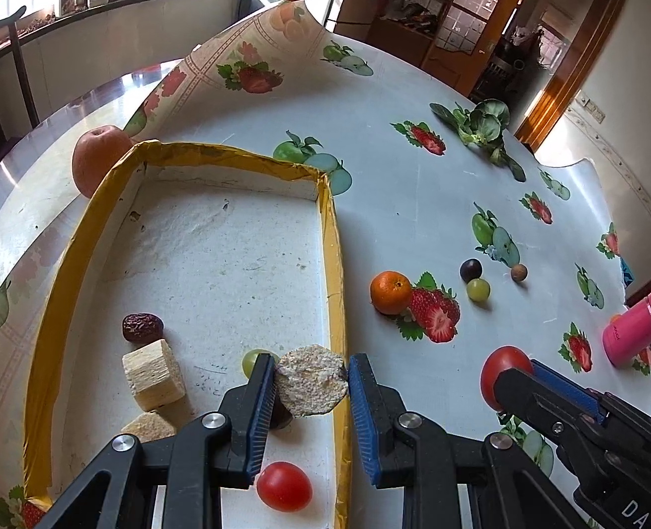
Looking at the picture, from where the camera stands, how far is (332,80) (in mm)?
397

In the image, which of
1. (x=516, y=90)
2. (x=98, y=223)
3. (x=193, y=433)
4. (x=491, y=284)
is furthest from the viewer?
(x=516, y=90)

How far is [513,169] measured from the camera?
0.472 m

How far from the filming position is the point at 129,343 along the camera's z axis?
6.87 inches

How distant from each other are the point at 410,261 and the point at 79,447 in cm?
32.1

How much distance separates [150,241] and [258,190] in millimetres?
113

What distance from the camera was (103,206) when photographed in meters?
0.187

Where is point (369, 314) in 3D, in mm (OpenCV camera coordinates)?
(37, 41, 248)

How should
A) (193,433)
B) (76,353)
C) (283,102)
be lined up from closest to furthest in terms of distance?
1. (193,433)
2. (76,353)
3. (283,102)

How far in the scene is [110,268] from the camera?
0.198m

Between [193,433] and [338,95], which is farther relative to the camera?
[338,95]

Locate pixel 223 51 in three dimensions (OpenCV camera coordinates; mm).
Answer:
(-131, -288, 321)

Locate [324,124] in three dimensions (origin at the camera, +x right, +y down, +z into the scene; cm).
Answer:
(0.0, -17.5, 35.5)

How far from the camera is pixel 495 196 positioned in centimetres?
40.5

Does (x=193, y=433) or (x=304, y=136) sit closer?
(x=193, y=433)

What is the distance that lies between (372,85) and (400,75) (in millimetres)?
89

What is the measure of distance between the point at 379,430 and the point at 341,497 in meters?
0.100

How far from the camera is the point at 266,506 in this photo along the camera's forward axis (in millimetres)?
141

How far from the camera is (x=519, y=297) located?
0.317m

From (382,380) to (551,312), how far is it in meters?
0.275

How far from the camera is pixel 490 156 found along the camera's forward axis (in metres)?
0.461

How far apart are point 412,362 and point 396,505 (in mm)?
115

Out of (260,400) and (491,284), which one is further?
(491,284)
